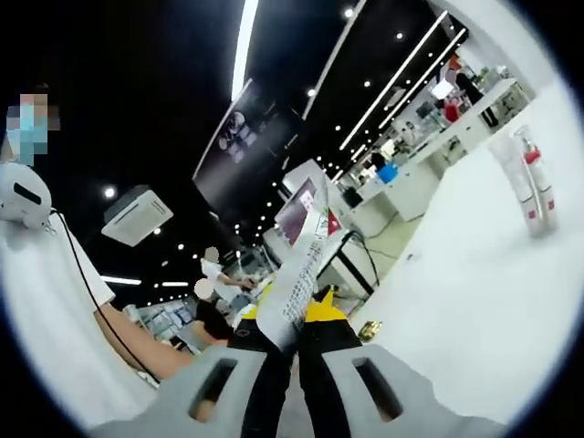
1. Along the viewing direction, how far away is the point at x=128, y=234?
~6.5 ft
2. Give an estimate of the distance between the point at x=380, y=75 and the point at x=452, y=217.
~15.2 ft
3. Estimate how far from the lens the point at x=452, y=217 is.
~1.5 ft
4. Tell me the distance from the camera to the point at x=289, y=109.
~2.0 ft
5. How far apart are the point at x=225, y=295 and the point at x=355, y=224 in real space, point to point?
~9.7 ft
